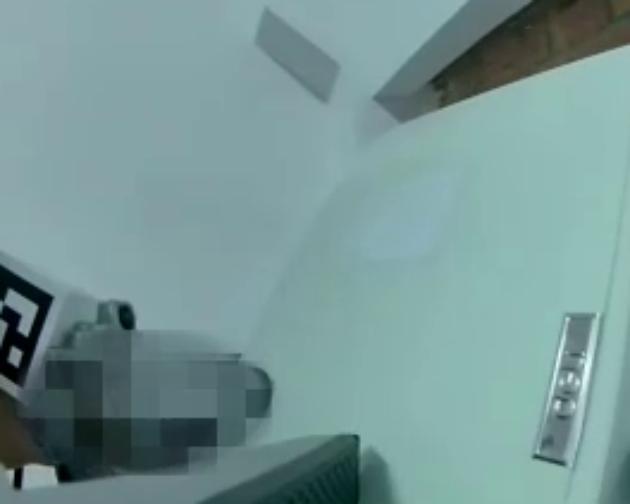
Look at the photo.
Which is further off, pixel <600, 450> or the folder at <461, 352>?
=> the folder at <461, 352>
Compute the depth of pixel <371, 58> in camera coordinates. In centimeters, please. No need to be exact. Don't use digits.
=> seventy-two centimetres
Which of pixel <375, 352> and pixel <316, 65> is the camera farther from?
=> pixel <316, 65>
